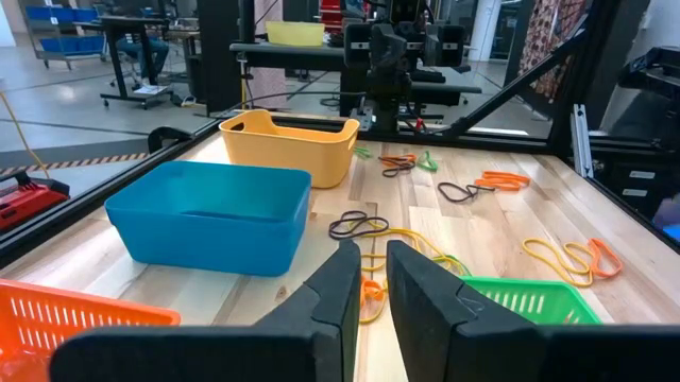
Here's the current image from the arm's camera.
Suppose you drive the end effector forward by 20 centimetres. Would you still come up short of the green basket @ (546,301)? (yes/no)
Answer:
no
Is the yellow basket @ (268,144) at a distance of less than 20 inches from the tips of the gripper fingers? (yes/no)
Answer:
yes
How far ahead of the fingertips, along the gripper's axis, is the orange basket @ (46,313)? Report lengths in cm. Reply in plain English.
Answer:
The orange basket @ (46,313) lies ahead of the gripper tips, along the gripper axis, by 9.6 centimetres.
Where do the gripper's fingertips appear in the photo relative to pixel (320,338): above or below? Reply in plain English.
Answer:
The gripper's fingertips appear above pixel (320,338) in the photo.
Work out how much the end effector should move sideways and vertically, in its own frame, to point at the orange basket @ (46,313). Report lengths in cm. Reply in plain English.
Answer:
To center the orange basket @ (46,313) on the tool axis, the gripper moves 21.6 centimetres to the left and 10.3 centimetres down.
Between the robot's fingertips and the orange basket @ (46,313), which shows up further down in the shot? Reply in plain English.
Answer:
In the shot, the orange basket @ (46,313) appears further down.
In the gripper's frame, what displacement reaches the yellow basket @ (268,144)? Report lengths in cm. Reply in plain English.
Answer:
In the end effector's own frame, reaching the yellow basket @ (268,144) takes a move of 11.9 centimetres to the left, 4.7 centimetres down and 39.2 centimetres forward.
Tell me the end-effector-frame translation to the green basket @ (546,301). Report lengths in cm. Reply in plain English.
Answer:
In the tool frame, the offset from the fingertips to the green basket @ (546,301) is 14.7 centimetres to the right, 11.3 centimetres down and 12.4 centimetres forward.
